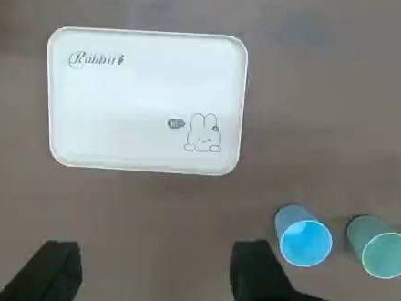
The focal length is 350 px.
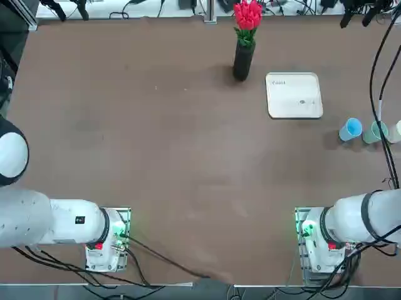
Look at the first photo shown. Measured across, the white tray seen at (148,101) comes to 31 cm.
